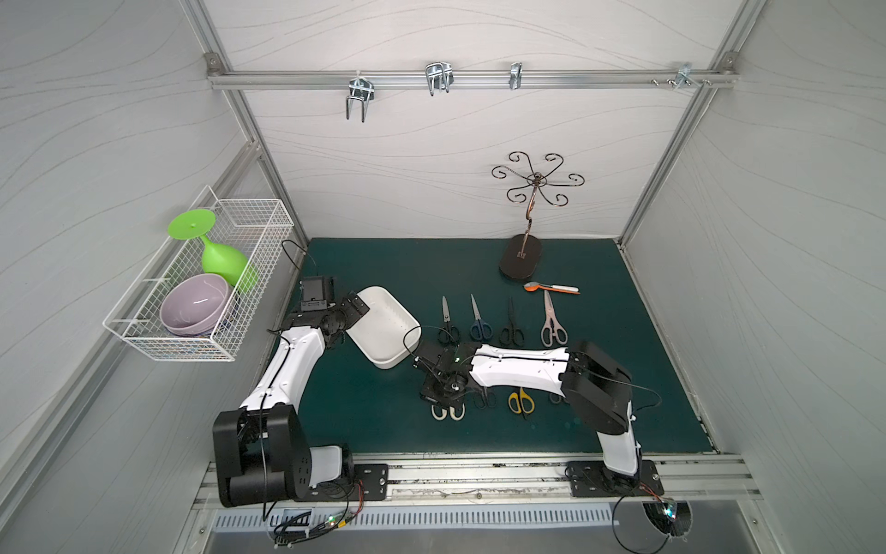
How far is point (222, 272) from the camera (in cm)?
64.2
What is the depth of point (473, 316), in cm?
103.5
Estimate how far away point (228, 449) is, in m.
0.41
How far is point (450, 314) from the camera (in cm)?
103.6
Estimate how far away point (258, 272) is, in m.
0.68
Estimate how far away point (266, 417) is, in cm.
42.0
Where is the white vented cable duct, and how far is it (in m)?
(222, 523), 0.712 m
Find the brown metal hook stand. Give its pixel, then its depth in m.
(515, 263), 1.170 m
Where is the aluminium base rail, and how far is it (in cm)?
(417, 484), 76.7 cm
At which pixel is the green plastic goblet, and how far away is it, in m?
(231, 267), 0.638 m
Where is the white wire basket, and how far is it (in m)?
(218, 268), 0.647 m
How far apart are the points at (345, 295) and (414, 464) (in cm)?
42.9
